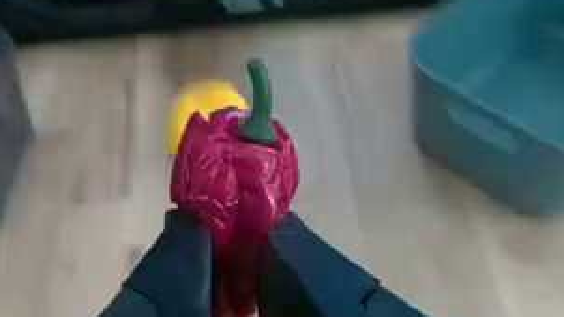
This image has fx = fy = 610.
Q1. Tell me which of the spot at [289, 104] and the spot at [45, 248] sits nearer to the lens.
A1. spot at [45, 248]

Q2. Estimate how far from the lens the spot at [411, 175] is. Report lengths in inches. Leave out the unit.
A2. 17.1

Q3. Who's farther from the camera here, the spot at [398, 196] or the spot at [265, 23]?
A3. spot at [265, 23]

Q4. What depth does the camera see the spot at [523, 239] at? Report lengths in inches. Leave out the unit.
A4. 15.9

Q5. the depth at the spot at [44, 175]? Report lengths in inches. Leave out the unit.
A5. 16.9

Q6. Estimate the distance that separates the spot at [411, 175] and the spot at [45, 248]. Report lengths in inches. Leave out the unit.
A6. 9.9

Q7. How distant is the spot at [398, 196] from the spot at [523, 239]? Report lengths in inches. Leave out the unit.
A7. 3.1

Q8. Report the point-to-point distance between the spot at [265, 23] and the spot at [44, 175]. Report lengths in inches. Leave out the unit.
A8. 9.4

